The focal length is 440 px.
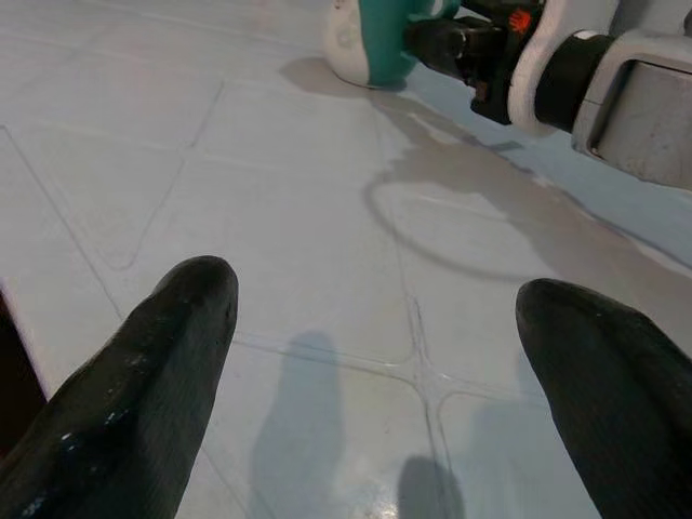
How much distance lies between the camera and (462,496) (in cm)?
12.6

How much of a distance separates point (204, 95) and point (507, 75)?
18.7 centimetres

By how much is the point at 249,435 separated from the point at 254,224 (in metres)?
0.10

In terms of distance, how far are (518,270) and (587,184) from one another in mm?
115

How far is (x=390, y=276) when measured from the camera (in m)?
0.19

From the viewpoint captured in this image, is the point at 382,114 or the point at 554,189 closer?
the point at 554,189

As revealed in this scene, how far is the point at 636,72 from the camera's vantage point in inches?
7.63

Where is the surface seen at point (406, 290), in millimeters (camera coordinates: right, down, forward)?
(24, 12, 185)

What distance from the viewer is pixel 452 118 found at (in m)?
0.32

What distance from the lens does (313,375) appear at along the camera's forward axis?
0.15 m

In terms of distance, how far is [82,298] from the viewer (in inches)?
6.15

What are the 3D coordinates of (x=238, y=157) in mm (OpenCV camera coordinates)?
(-60, -57, 238)

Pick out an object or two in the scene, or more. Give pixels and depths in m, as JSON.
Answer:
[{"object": "mug", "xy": [374, 49], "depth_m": 0.312}]

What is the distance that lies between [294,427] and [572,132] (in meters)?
0.20

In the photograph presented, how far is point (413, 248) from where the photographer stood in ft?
0.68

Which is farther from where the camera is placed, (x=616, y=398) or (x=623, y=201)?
(x=623, y=201)

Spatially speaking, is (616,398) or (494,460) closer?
(616,398)

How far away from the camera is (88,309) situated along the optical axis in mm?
154
